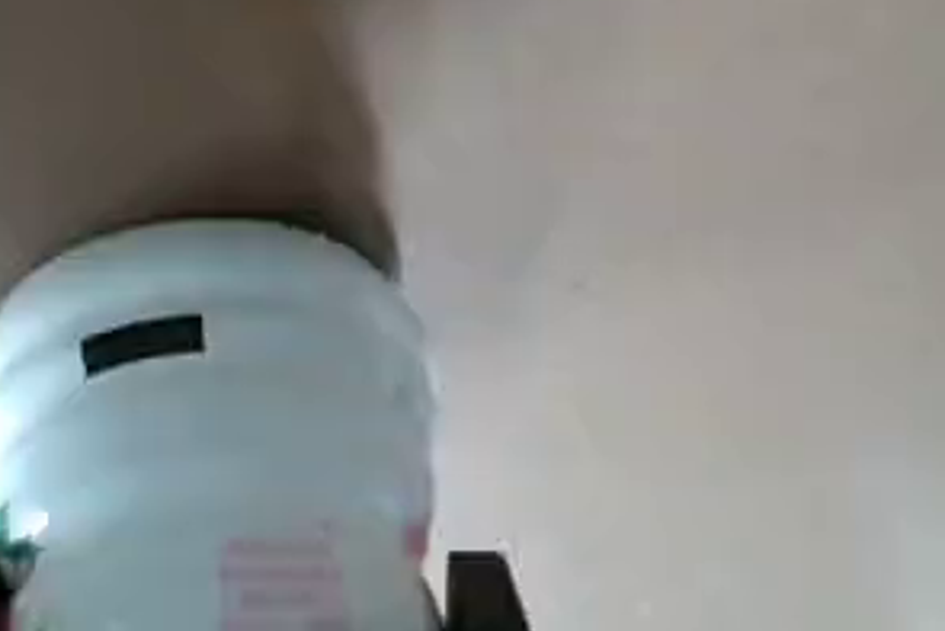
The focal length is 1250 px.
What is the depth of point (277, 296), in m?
0.151
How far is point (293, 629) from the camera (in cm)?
12.5
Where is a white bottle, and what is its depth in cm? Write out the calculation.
Location: (197, 401)
Opposite edges: (24, 584), (421, 584)
Size in pixels = 421 - 24 = 397 px
Real size ≈ 4.3 cm
Distance from the camera = focal length * real size / size in pixels = 1250 * 4.3 / 397 = 13.5 cm
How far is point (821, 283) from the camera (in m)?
0.191
